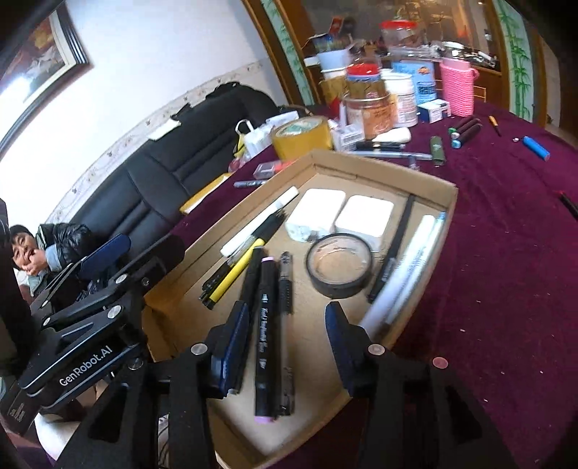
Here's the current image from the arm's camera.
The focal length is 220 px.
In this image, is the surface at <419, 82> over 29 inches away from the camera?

no

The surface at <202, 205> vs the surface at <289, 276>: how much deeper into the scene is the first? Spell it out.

seven inches

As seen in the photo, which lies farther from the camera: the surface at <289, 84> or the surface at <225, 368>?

the surface at <289, 84>

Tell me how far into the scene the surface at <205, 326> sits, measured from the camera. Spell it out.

eight inches

